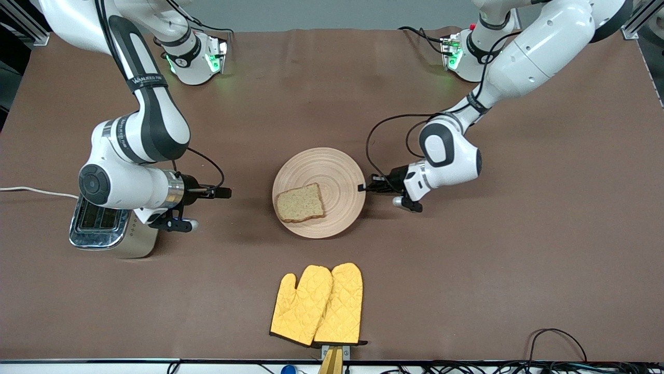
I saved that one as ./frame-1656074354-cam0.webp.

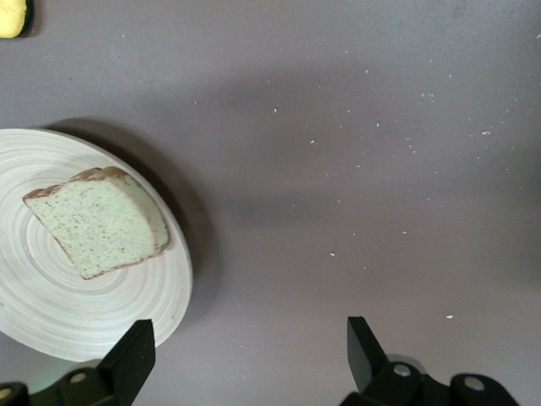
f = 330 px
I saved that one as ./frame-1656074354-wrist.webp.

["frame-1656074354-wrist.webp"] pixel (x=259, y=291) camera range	379 millimeters
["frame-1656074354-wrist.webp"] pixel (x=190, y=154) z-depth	326 millimeters
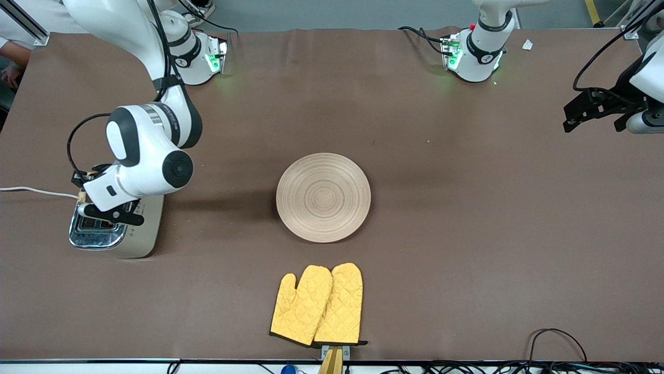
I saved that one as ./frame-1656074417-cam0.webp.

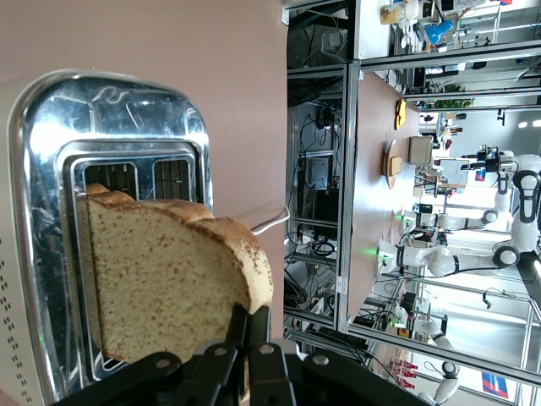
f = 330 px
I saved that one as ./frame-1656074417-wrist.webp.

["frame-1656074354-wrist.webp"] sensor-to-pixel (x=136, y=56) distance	295 millimeters
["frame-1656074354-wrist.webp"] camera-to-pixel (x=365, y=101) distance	269 millimeters
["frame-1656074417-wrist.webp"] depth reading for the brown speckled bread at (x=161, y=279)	182 millimeters
